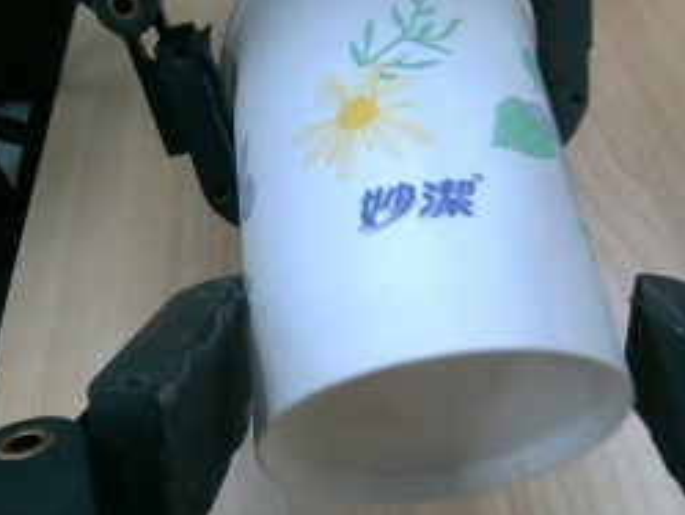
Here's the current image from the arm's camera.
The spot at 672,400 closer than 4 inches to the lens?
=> yep
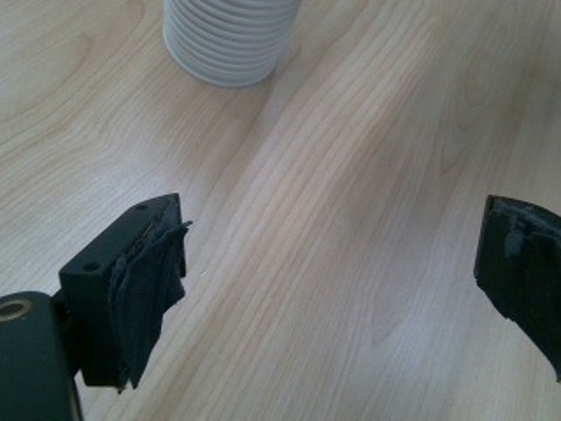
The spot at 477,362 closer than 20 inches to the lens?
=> yep
